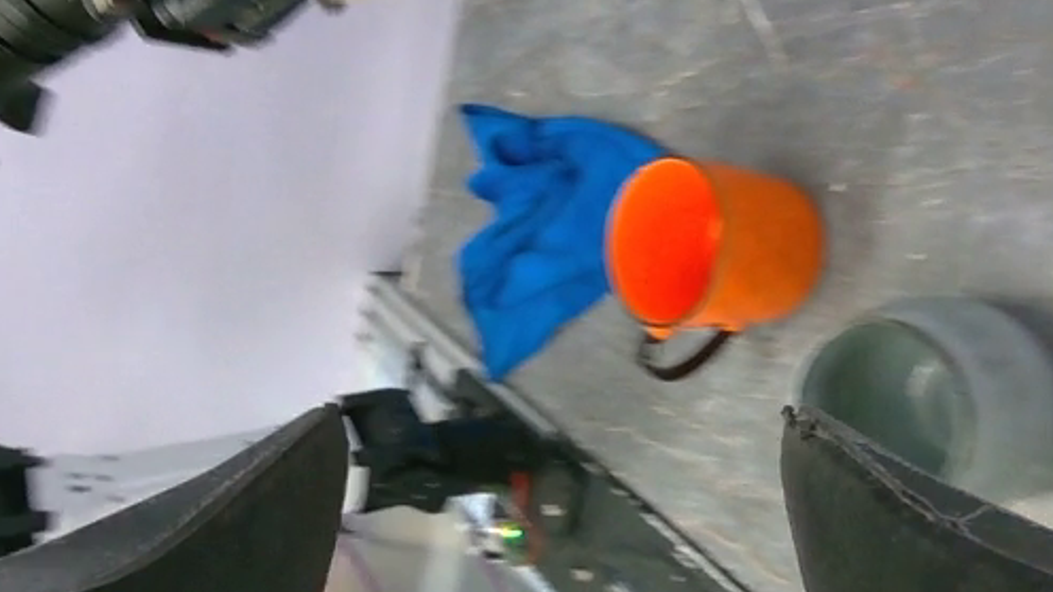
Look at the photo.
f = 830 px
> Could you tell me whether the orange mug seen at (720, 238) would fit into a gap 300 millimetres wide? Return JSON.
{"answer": true}
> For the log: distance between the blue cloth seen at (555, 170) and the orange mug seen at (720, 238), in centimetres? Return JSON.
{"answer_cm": 25.6}
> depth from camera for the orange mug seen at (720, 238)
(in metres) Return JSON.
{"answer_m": 0.395}
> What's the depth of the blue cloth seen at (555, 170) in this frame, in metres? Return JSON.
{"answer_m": 0.624}
